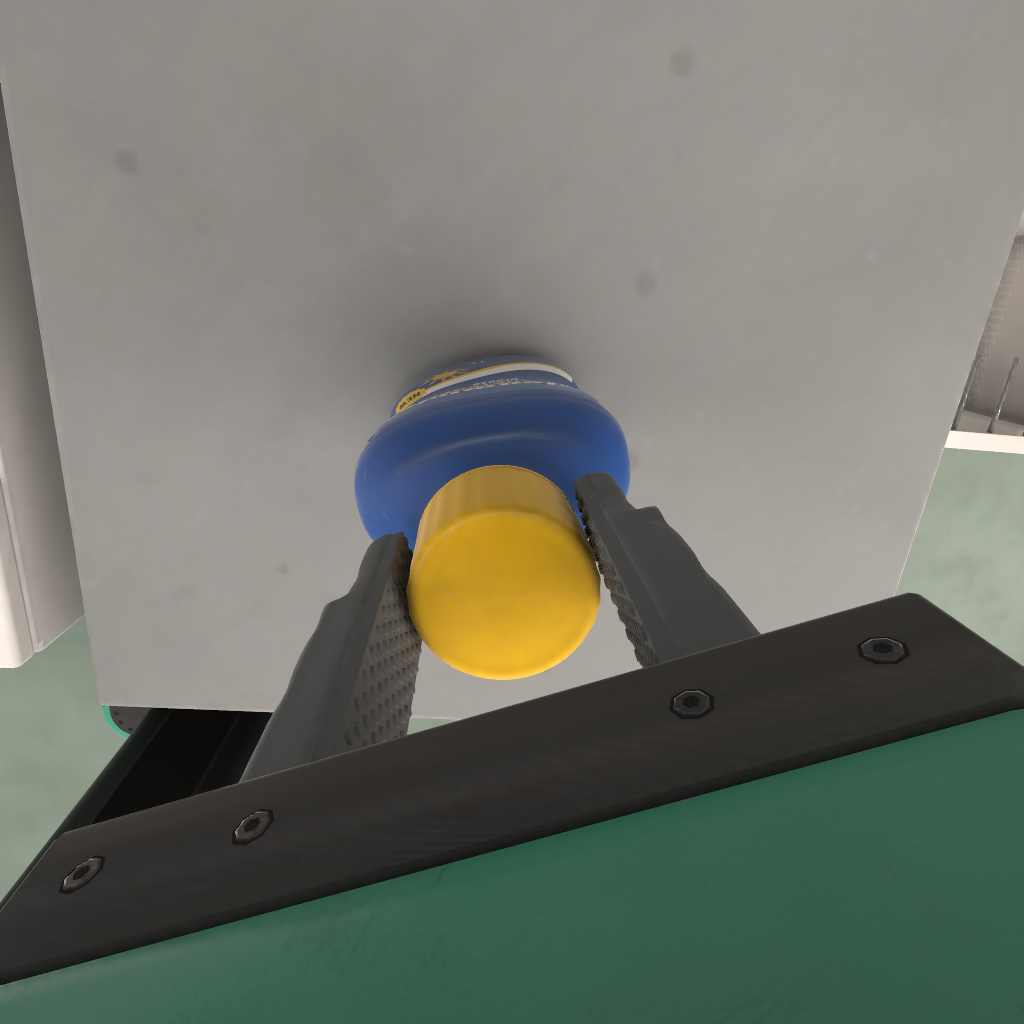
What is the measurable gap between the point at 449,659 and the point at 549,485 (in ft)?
0.180

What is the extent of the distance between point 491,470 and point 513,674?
0.056m

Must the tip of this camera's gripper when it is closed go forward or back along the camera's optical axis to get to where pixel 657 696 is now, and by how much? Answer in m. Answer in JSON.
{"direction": "back", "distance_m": 0.117}

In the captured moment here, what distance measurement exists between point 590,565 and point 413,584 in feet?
0.143

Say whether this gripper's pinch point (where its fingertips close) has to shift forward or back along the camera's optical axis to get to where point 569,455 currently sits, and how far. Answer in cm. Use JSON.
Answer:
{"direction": "forward", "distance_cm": 1.9}

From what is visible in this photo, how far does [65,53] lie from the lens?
0.327 metres

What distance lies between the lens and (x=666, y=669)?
72mm

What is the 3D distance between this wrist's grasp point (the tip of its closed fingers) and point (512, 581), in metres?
0.036

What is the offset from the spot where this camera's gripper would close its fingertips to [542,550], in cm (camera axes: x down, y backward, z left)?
(0.1, 3.7, -1.1)

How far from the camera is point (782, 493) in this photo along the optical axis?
0.435 metres

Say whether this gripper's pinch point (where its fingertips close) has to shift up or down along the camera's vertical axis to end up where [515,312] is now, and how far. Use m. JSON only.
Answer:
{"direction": "up", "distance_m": 0.133}

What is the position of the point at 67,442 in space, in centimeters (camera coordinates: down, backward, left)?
(-4.5, -39.6, 28.6)

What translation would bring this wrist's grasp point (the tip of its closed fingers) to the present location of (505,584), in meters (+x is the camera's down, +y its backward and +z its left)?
(0.009, 0.034, -0.002)

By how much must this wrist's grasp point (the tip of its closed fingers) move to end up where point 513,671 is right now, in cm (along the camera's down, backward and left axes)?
(3.3, 2.6, -0.4)

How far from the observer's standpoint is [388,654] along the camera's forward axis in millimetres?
136

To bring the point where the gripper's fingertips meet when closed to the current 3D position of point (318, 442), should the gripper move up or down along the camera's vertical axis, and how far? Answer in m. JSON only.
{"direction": "up", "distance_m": 0.054}

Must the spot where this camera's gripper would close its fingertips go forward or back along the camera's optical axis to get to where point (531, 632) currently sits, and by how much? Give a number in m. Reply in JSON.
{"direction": "back", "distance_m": 0.029}

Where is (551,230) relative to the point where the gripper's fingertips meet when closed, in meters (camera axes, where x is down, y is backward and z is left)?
(-0.177, -0.183, -0.028)

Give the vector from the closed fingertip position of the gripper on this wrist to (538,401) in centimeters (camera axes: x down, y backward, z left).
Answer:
(-5.0, -4.5, -1.4)

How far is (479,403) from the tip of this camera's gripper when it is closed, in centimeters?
7.1
